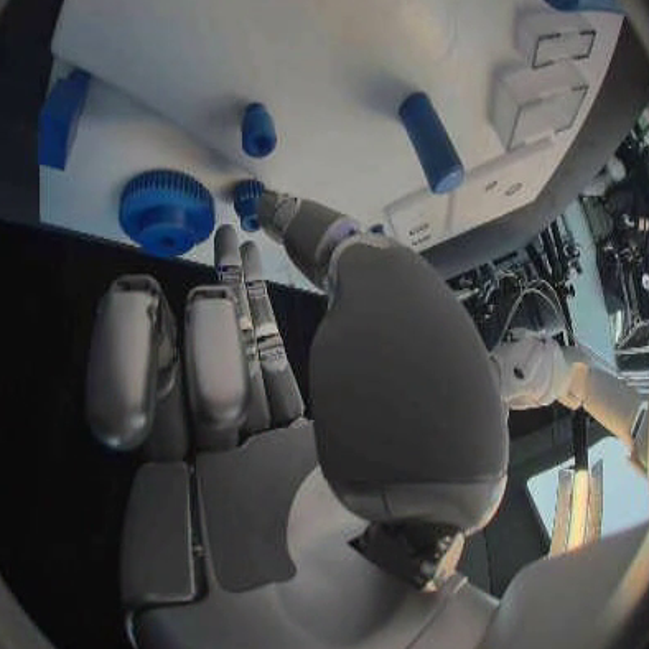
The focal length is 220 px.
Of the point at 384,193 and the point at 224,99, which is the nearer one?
the point at 224,99

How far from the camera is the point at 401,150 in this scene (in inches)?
4.26

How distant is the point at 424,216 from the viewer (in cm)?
19.4

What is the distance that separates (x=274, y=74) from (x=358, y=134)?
49mm

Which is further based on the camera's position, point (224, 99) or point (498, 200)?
point (498, 200)

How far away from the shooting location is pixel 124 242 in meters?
0.117

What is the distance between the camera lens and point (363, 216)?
0.606 feet

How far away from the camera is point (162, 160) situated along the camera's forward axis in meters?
0.077

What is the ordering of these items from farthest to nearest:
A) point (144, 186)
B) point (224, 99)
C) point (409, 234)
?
point (409, 234), point (144, 186), point (224, 99)

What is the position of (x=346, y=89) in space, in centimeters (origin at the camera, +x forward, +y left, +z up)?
(6.7, -1.0, 7.4)

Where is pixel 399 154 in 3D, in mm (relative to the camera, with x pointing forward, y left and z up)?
(112, -46, 80)

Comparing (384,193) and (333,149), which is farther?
(384,193)

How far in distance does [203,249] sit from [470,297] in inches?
64.62

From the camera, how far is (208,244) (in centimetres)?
16.0

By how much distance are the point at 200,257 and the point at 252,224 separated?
0.281 ft

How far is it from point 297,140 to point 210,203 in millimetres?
63

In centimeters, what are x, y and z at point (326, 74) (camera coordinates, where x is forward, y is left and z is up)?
(6.0, -0.2, 7.3)

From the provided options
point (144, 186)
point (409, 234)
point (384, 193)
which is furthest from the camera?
point (409, 234)

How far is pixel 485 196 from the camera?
0.181 m

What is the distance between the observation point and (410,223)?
20.0 centimetres

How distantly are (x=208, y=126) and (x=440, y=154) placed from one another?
0.093 m

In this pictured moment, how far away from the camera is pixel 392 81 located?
0.216ft
